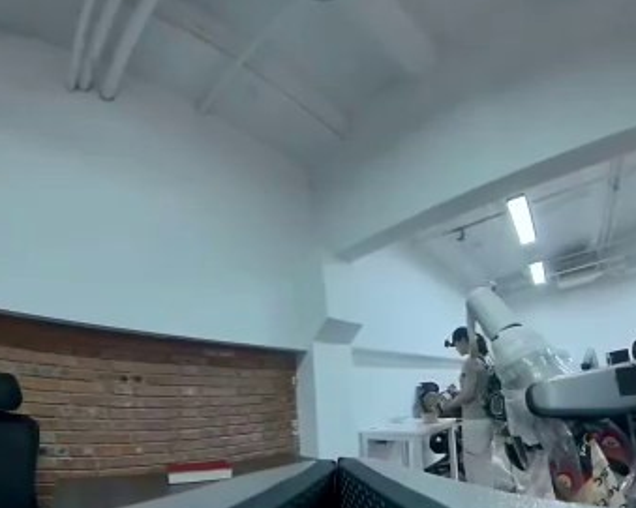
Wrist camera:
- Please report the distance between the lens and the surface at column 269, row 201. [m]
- 2.27 meters or so.
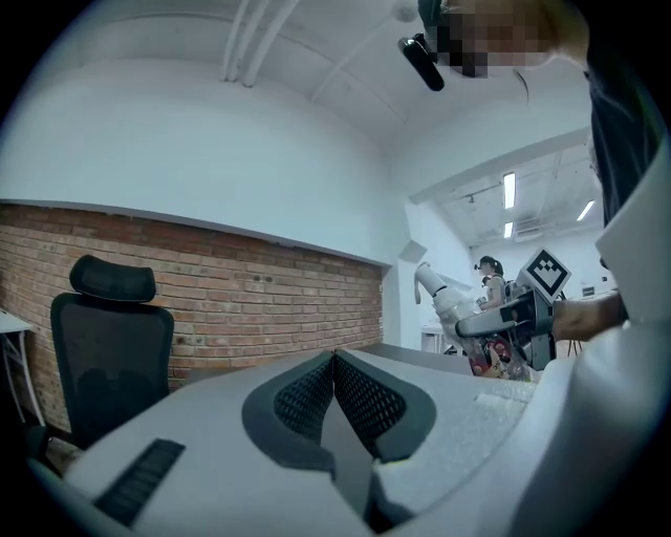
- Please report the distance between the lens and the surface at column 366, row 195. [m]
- 1.42 meters or so.
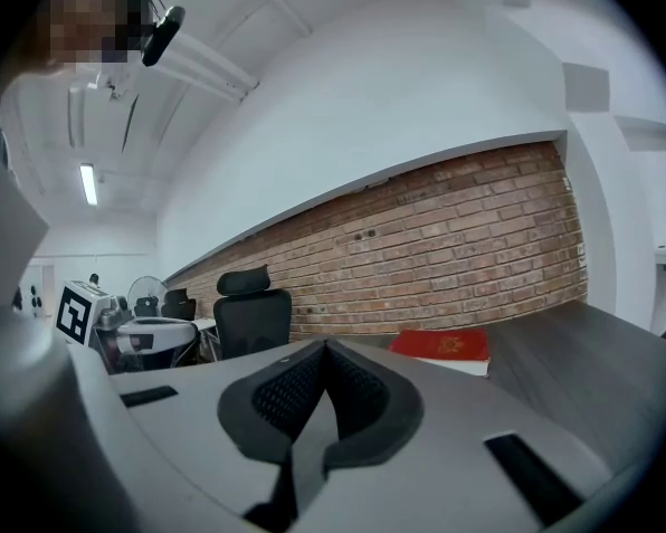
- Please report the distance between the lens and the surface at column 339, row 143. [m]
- 0.71 meters or so.
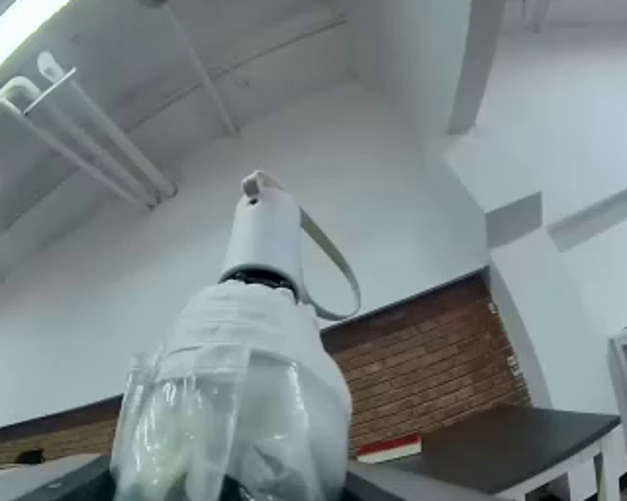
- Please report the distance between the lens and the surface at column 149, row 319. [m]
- 1.77 meters or so.
